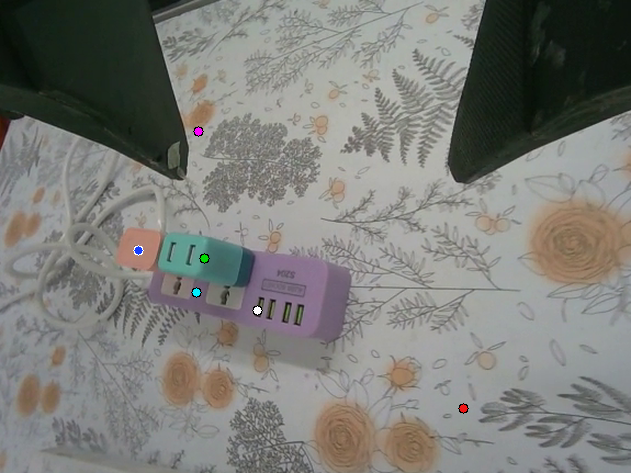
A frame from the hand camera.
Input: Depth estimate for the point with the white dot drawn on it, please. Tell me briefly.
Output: It's 28.3cm away.
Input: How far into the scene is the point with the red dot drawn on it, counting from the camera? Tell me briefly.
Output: It's 23.1cm away.
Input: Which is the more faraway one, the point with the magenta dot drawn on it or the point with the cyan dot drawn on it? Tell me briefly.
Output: The farther one is the point with the magenta dot drawn on it.
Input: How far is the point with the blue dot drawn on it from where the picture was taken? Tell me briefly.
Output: About 29.4cm from the camera.
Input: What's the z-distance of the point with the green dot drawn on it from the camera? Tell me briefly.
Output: The camera is 25.6cm from the point with the green dot drawn on it.
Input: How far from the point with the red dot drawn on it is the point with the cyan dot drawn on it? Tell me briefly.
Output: I get 19.3cm.
